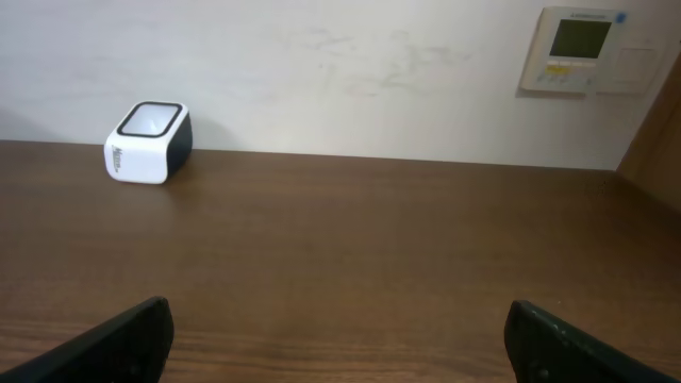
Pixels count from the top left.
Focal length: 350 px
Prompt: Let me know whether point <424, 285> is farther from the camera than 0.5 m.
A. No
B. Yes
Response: A

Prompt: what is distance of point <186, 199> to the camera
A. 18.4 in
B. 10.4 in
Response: A

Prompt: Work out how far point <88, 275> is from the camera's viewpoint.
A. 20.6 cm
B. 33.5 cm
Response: B

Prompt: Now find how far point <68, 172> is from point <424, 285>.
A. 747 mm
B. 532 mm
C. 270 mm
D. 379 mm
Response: B

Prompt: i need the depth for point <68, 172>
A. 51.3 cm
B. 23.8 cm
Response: A

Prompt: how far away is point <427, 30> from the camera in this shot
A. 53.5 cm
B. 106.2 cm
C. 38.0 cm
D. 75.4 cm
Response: A

